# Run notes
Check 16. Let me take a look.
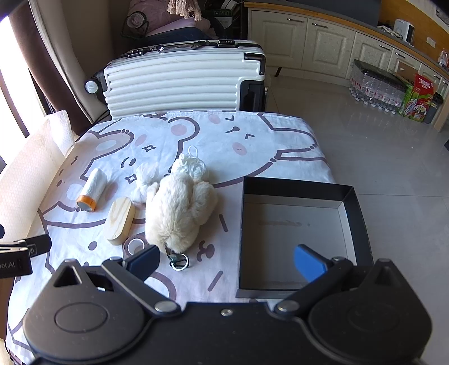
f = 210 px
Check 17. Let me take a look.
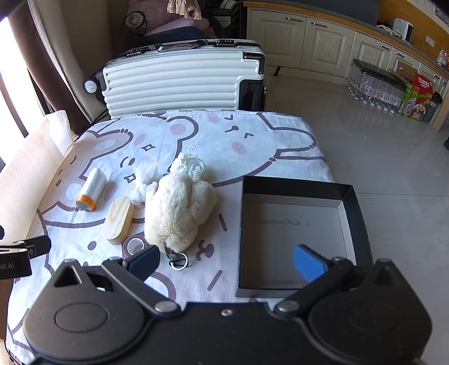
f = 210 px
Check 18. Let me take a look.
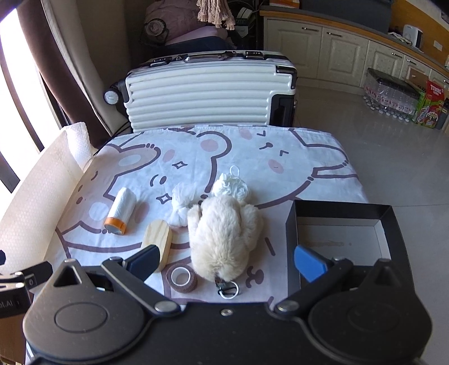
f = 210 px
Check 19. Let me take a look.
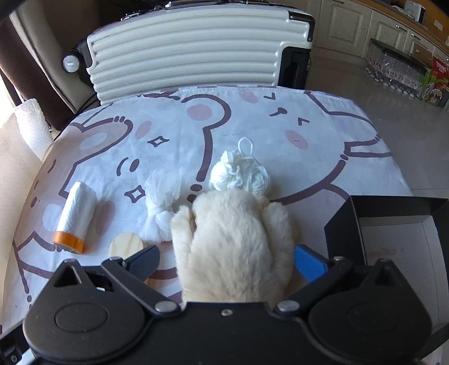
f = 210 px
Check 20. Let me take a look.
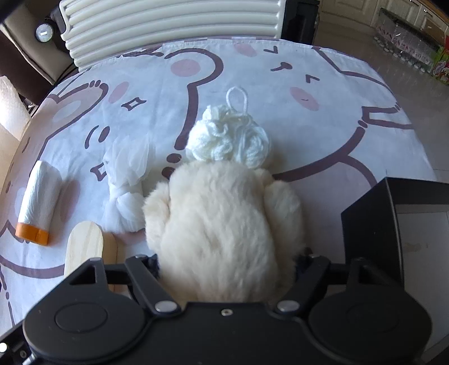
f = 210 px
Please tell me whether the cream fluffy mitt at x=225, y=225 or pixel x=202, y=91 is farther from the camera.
Pixel x=202, y=91 is deeper.
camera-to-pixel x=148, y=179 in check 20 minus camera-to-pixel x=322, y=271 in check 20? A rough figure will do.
0.11 m farther.
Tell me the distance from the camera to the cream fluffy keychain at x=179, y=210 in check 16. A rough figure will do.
Approximately 0.29 m.
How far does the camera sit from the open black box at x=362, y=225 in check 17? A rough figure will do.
The camera is 0.28 m from the open black box at x=362, y=225 in check 17.
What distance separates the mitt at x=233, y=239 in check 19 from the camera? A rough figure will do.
Estimated at 0.15 m.
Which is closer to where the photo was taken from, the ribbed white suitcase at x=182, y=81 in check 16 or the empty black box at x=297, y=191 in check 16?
Going with the empty black box.
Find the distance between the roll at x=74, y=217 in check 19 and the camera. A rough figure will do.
The roll at x=74, y=217 in check 19 sits about 0.21 m away.
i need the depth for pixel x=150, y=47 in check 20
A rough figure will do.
Looks like 0.29 m.
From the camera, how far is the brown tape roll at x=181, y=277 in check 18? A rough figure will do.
Maybe 0.31 m.
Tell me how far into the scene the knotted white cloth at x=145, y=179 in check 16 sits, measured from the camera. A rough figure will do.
The camera is 0.38 m from the knotted white cloth at x=145, y=179 in check 16.
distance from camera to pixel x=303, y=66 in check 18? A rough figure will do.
About 1.11 m from the camera.
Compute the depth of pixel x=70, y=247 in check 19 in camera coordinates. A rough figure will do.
It's about 0.19 m away.
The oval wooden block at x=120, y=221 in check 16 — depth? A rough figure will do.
I'd estimate 0.33 m.
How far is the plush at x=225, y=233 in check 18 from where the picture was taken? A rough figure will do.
The plush at x=225, y=233 in check 18 sits about 0.28 m away.
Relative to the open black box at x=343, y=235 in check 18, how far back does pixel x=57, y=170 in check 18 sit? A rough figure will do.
Approximately 0.05 m.
